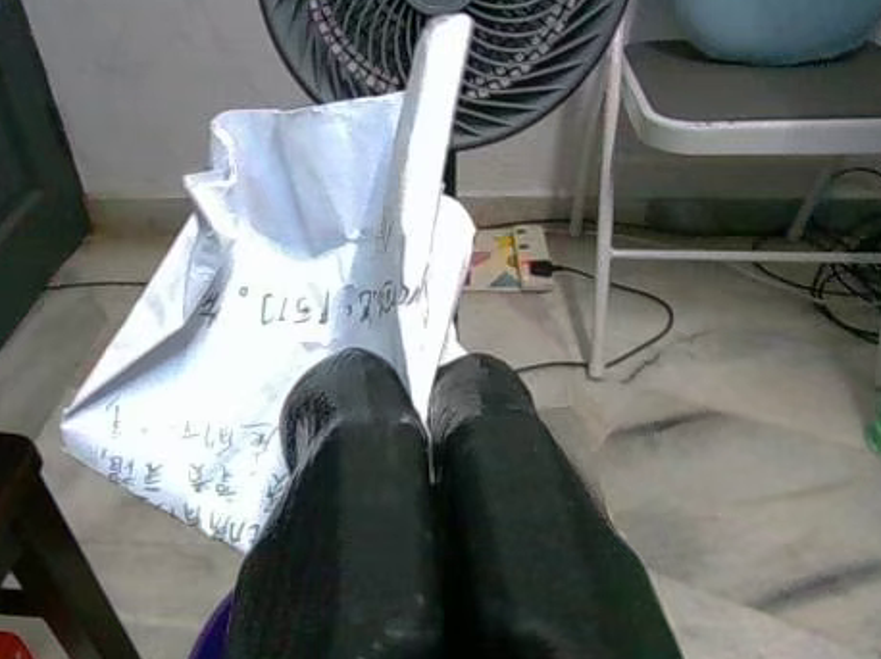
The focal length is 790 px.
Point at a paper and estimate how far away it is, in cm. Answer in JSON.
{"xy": [324, 244], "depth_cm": 13.0}
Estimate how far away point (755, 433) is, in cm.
104.5
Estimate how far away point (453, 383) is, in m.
0.094
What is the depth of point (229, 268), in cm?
13.2
